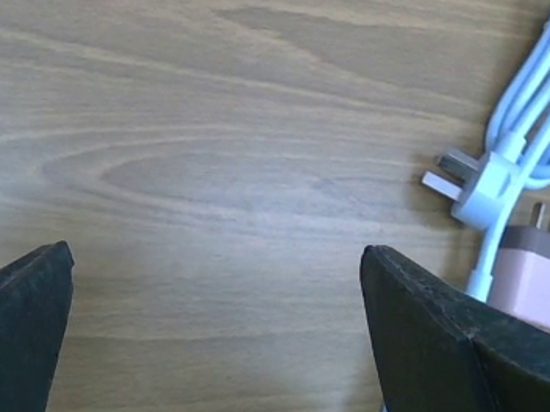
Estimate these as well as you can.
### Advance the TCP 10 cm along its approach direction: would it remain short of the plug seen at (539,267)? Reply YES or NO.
NO.

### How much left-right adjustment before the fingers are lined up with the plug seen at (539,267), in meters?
Close to 0.150 m right.

